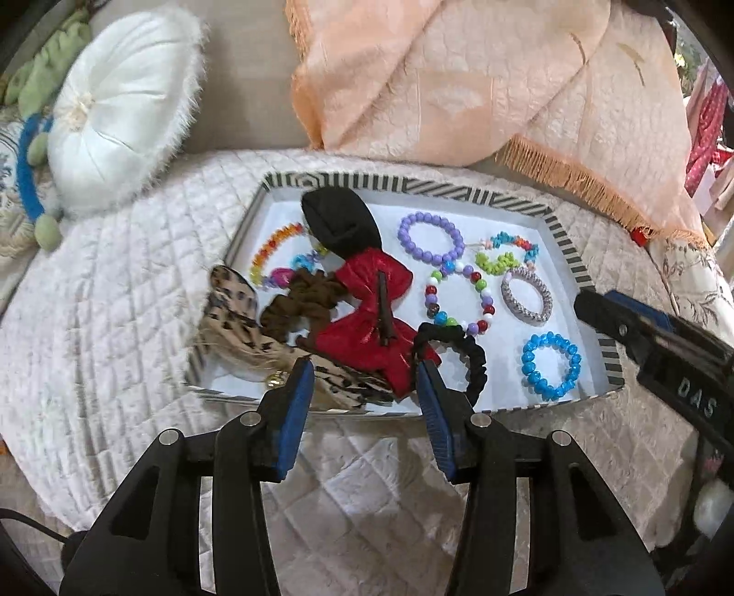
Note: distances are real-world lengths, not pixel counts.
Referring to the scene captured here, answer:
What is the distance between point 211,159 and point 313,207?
28.7 cm

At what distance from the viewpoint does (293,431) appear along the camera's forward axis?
8.1cm

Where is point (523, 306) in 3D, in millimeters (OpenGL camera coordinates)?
(147, -5, -230)

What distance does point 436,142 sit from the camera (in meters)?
0.334

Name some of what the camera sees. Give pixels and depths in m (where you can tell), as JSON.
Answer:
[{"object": "leopard bow", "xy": [234, 303], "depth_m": 0.161}, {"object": "round white cushion", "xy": [115, 106]}, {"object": "black scrunchie", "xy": [459, 353], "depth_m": 0.202}, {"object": "brown scrunchie", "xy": [303, 303], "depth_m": 0.192}, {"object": "red bow", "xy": [372, 317], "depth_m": 0.186}, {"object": "striped-rim tray", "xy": [413, 186], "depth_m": 0.277}]

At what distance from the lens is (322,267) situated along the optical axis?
0.239 m

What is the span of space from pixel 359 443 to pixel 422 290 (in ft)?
0.433

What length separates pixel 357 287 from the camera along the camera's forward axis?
8.11 inches

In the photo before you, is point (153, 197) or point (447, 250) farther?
point (153, 197)

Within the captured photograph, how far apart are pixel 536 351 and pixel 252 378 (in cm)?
22.7

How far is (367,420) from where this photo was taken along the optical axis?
0.569 feet

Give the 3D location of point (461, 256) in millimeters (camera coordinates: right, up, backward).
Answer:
(94, 43, -259)

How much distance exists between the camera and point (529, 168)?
1.083 feet

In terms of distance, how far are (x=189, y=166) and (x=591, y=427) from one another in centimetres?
61.4

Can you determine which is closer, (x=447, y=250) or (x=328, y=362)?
(x=328, y=362)

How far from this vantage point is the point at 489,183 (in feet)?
1.172

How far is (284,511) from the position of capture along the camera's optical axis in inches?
5.25
